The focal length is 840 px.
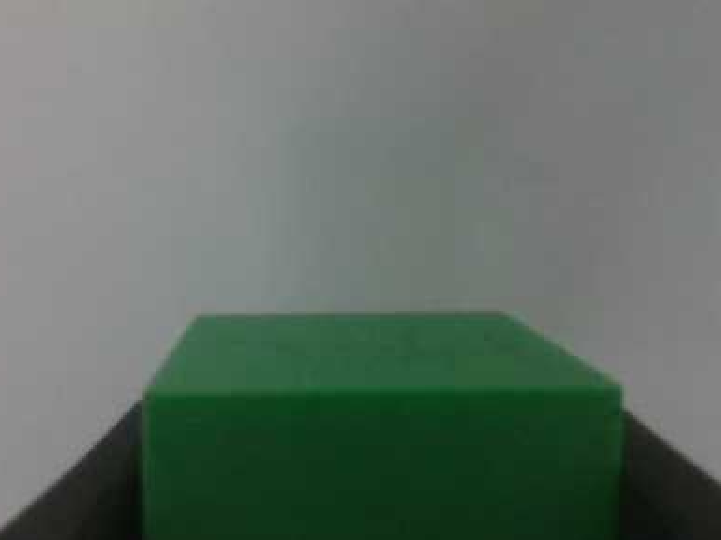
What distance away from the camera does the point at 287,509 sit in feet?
0.308

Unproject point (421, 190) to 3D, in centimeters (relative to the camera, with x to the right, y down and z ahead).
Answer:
(1.3, -1.6, 17.4)

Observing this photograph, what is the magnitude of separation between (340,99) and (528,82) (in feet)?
0.128

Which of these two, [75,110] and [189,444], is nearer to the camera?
[189,444]

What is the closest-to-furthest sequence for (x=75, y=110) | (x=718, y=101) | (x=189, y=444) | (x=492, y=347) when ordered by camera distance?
(x=189, y=444)
(x=492, y=347)
(x=75, y=110)
(x=718, y=101)

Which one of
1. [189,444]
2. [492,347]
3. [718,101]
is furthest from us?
[718,101]

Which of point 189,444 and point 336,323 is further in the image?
point 336,323

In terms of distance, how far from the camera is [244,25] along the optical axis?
0.164 m

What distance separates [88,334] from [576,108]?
0.359ft

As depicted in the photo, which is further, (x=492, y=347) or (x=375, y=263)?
(x=375, y=263)

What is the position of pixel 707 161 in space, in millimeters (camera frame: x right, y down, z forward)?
(73, -23, 182)

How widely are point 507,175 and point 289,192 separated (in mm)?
45

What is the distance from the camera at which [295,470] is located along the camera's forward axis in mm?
94

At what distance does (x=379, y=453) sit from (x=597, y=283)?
0.100 m

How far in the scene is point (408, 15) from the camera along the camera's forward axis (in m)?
0.169

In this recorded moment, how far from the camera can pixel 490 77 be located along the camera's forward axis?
172 mm

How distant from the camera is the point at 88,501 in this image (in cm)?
8.8

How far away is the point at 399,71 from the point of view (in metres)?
0.170

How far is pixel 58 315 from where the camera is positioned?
16.5 cm

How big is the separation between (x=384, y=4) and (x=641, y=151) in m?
0.062

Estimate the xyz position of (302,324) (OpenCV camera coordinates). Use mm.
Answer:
(-10, 9, 142)

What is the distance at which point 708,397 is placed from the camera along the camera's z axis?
18.8 centimetres

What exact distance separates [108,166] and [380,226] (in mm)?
55
